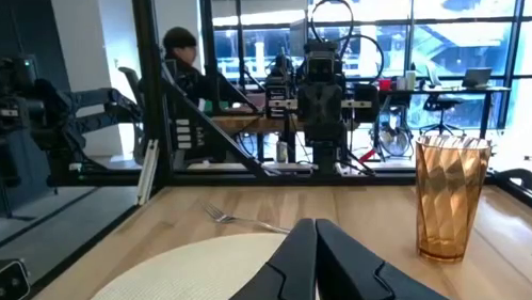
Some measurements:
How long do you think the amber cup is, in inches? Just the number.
6.4
